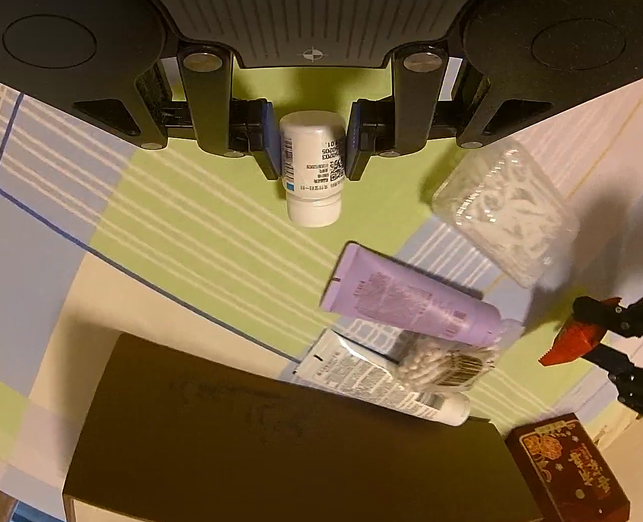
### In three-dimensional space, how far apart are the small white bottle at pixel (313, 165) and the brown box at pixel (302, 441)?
16.5 centimetres

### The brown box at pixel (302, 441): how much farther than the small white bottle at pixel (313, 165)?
8.8 centimetres

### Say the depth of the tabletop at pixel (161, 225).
18.4 centimetres

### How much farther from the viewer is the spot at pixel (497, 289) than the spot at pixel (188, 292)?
3.1 centimetres

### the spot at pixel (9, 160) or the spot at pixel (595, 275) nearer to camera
The spot at pixel (9, 160)

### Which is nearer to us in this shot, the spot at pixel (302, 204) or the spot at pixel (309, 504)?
The spot at pixel (302, 204)

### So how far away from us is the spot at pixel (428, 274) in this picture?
22.3 centimetres

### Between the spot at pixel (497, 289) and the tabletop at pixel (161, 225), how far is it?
21.4 centimetres

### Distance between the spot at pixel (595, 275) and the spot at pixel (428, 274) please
16.5 centimetres

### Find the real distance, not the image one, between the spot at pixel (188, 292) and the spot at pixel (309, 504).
13.6 centimetres

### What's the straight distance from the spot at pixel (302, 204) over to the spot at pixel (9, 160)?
17.0 centimetres

